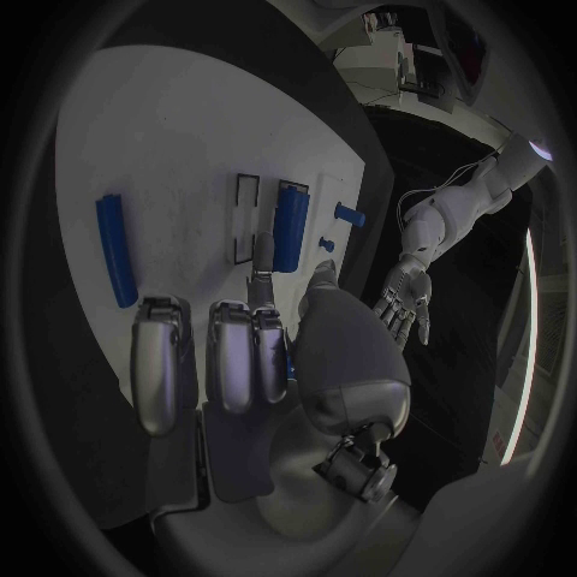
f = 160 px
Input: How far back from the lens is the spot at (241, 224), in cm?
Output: 11.9 cm, roughly.
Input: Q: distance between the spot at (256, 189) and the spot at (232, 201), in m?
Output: My estimate is 0.020 m.
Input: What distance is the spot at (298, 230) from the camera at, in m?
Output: 0.137 m from the camera.
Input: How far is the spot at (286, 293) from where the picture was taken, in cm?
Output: It's 21.8 cm away.
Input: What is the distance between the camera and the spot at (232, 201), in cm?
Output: Around 11.2 cm.
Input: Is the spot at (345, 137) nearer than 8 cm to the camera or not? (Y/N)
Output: N.
